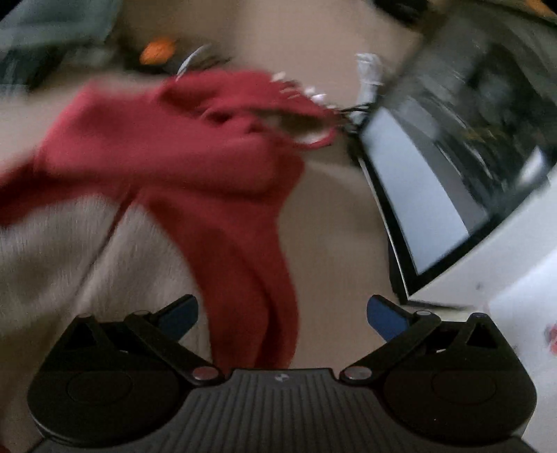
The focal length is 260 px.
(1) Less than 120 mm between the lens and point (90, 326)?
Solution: yes
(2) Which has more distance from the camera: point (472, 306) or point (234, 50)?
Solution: point (234, 50)
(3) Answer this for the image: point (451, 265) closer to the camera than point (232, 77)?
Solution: yes
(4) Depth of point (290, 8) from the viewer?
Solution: 335 mm
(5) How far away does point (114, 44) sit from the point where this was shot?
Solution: 328 mm
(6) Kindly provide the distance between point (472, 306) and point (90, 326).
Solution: 435 mm
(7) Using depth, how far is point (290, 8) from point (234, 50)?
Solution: 130 mm
